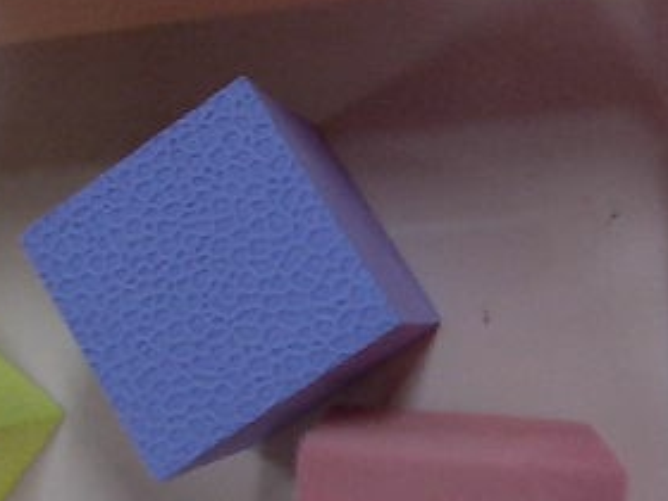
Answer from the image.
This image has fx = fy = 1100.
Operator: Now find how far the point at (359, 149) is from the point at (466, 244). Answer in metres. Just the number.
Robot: 0.037
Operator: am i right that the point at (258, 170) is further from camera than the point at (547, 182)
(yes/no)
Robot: No
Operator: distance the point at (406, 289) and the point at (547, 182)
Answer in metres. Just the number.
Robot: 0.048
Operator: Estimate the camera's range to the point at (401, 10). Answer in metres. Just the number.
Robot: 0.284
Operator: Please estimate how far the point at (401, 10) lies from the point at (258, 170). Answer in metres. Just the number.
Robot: 0.080
